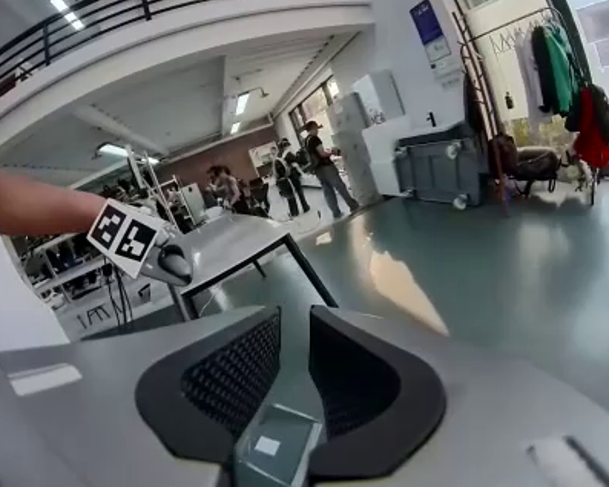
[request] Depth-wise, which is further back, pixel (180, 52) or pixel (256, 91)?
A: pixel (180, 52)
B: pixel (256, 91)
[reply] B
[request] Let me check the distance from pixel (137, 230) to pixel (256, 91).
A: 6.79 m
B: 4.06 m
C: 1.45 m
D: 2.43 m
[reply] B
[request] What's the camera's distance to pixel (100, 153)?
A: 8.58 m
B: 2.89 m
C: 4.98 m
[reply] B
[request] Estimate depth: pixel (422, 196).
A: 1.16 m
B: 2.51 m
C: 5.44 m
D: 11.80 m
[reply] B
